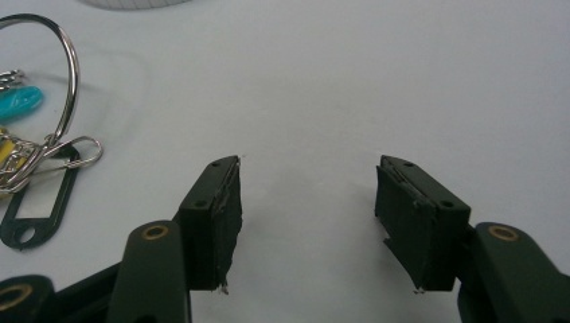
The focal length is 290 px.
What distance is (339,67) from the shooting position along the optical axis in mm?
151

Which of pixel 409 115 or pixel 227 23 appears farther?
pixel 227 23

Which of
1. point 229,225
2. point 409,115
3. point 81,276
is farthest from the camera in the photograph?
point 409,115

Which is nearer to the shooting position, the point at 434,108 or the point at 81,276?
the point at 81,276

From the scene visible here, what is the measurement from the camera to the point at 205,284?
70 millimetres

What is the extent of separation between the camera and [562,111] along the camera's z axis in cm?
12.8

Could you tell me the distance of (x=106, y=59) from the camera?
0.168 meters

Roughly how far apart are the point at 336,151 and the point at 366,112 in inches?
1.00

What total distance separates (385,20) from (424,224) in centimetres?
13.7

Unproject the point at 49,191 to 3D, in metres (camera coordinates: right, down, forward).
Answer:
(-0.102, 0.013, 0.125)

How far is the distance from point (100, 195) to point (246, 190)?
6.4cm

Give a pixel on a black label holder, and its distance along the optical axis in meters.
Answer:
(36, 207), 0.122 meters

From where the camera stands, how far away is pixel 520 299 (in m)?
0.048

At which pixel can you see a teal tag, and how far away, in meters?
(20, 104), 0.148 meters

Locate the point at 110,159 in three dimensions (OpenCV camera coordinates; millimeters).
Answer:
(-80, -1, 134)

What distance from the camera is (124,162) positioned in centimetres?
13.3

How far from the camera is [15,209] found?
0.121 m

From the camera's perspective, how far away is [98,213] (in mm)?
121

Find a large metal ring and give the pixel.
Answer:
(63,74)

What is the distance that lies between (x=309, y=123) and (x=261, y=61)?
0.049m
